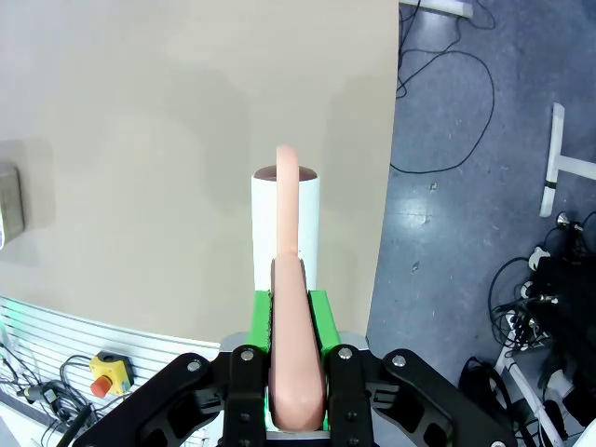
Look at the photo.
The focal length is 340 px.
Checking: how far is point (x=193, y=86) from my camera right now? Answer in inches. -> 13.1 in
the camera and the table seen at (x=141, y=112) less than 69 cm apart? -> Yep
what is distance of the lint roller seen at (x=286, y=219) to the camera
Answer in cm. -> 17.2 cm
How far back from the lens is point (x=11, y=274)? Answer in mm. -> 423 mm
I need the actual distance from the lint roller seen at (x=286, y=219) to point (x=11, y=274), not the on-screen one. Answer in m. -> 0.553 m
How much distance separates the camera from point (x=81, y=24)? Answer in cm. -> 31.1 cm
